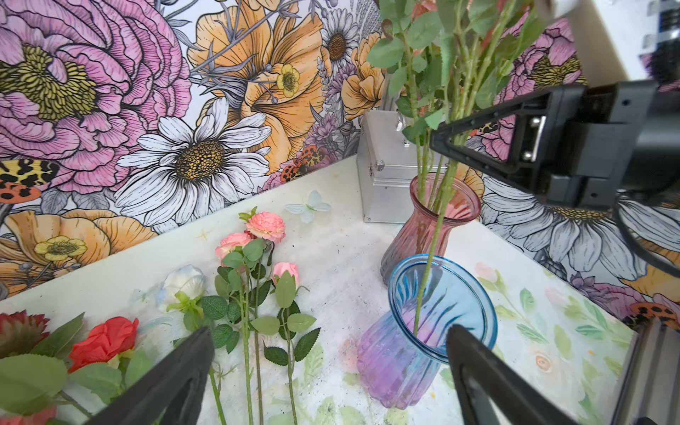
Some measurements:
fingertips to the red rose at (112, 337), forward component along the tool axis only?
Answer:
16.7 cm from the fingertips.
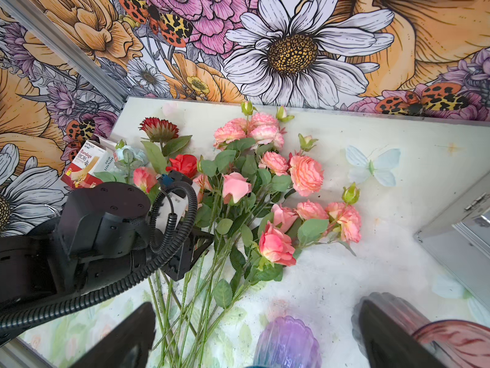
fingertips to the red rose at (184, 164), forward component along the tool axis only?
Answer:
40.7 cm from the fingertips.
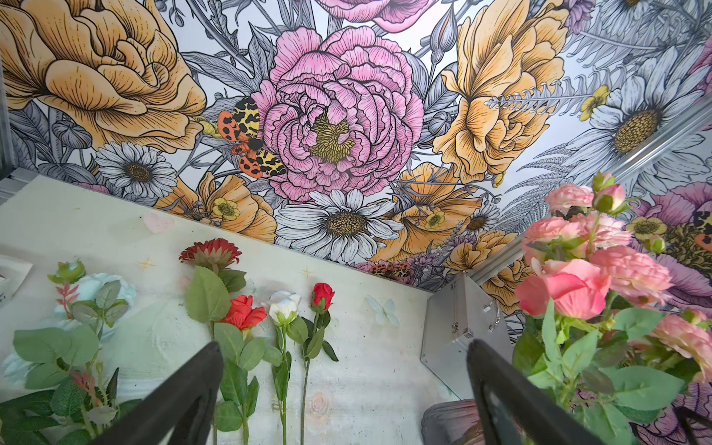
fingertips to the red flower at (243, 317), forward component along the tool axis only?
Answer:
24.7 cm from the fingertips.
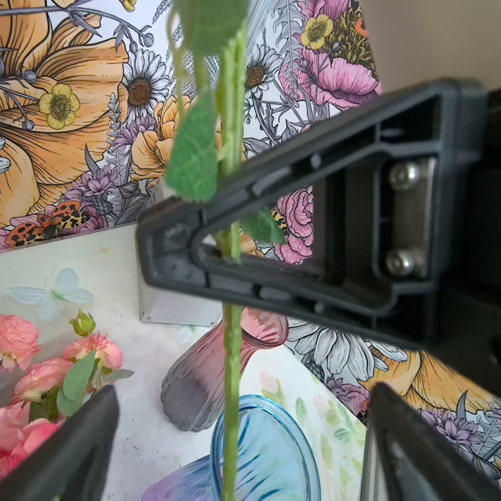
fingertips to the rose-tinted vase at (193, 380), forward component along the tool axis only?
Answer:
21.0 cm from the fingertips.
